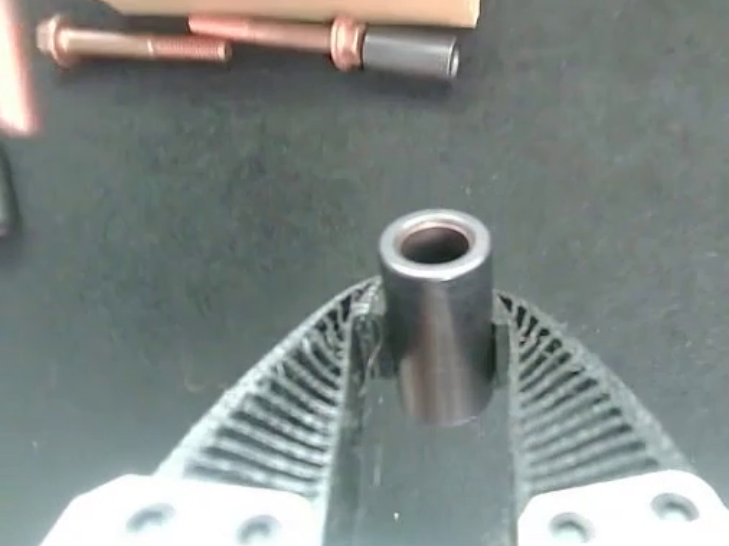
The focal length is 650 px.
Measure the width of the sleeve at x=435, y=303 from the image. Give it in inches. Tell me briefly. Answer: The width across the sleeve at x=435, y=303 works out to 0.7 inches.
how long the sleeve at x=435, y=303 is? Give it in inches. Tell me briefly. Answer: The longest measurement of the sleeve at x=435, y=303 is around 1.6 inches.
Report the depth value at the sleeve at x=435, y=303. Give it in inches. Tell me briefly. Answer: The camera is separated from the sleeve at x=435, y=303 by 4.3 inches.
